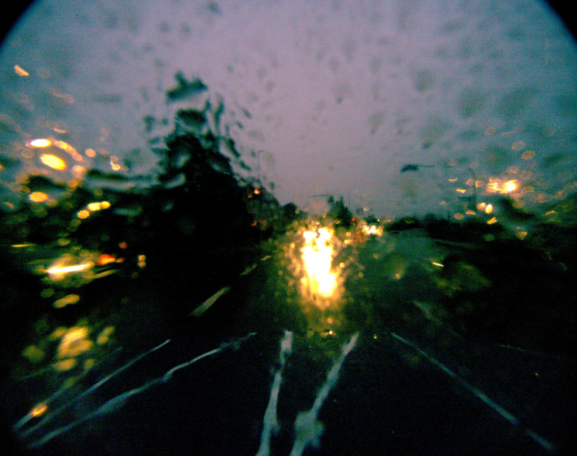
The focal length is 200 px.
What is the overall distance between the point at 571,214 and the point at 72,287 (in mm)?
56214

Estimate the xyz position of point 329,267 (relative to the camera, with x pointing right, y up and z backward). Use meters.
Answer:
(1.61, -1.52, -8.25)

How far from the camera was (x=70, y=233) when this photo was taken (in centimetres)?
2648

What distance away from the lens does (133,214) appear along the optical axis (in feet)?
70.8

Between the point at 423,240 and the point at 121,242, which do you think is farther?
the point at 423,240

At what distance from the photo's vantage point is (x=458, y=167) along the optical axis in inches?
587

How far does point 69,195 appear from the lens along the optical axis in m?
29.5

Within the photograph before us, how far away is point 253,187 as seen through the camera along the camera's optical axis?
41.6 m

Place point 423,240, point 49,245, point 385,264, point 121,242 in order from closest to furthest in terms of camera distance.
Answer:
point 385,264 → point 121,242 → point 423,240 → point 49,245

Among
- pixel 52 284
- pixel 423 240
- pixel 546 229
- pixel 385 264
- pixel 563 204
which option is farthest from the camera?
pixel 563 204

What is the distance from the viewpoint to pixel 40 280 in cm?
438

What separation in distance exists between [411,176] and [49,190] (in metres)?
45.1

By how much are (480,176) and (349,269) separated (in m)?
14.1

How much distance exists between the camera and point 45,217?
28.7 meters

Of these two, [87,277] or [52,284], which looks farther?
[87,277]

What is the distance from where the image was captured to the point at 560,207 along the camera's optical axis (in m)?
33.7

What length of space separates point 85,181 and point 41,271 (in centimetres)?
4049

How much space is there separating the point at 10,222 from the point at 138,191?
53.9 feet

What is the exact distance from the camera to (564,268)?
7.45ft

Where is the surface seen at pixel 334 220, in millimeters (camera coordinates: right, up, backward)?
(9132, 1910, -41001)

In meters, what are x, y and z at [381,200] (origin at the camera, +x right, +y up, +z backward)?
(10.40, 3.35, -22.90)

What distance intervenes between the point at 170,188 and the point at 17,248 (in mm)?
19766

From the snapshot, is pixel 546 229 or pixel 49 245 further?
pixel 49 245
